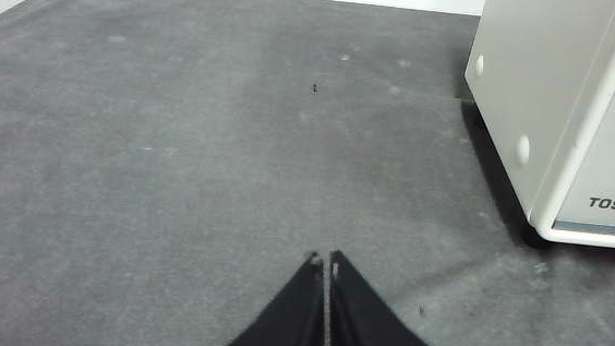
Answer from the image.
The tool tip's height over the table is 11.2 centimeters.
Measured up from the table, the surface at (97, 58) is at 0.0 centimeters.
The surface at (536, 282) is 0.0 centimeters above the table.
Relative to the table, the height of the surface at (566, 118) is 9.3 centimeters.
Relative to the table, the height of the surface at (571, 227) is 3.1 centimeters.
